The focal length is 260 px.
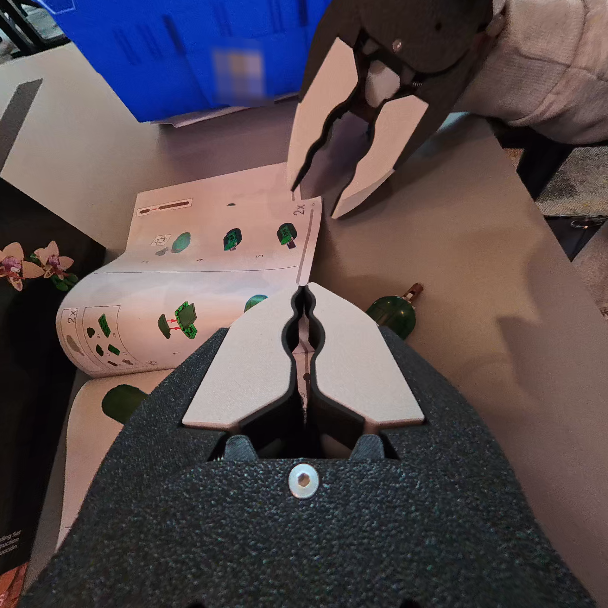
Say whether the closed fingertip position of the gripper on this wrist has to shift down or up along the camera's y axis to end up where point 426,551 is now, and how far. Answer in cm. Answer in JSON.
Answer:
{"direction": "down", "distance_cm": 4.9}

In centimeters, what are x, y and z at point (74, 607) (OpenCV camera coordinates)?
(-3.3, 4.4, 3.7)

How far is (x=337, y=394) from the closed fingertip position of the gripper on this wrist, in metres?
0.08

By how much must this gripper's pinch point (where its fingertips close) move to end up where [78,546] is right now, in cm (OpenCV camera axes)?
(-4.0, 5.2, -9.9)

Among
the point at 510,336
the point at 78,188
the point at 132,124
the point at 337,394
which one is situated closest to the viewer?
the point at 337,394

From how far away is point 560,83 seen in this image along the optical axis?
0.20 m

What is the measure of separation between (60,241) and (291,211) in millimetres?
192

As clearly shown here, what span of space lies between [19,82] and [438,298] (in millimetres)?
721

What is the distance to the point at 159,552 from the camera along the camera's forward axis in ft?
0.14

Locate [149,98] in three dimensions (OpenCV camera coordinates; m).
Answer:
(-0.165, -0.220, 0.273)

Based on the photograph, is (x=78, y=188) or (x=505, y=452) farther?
(x=78, y=188)

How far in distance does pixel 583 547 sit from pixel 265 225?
27.9cm

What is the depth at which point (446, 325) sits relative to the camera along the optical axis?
0.576 ft

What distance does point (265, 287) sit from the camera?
0.16 meters

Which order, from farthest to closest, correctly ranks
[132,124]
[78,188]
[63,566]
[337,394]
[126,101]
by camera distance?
[132,124] > [78,188] > [126,101] > [337,394] > [63,566]

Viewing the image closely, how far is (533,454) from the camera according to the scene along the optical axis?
0.467ft

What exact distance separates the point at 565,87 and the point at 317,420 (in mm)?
309

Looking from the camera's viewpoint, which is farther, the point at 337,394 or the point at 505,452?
the point at 505,452

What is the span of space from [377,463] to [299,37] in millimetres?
335

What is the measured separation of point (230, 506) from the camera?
0.05 metres

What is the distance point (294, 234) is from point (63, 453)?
238 millimetres

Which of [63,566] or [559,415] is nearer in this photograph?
[63,566]

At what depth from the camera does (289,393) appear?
7.1cm

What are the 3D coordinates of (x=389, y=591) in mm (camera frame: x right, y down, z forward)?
(13, 42, 38)

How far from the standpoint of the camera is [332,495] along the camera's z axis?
0.05 m

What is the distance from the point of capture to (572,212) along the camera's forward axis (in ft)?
2.99

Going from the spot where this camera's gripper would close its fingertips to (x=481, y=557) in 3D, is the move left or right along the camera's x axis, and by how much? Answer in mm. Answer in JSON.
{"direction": "right", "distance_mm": 28}
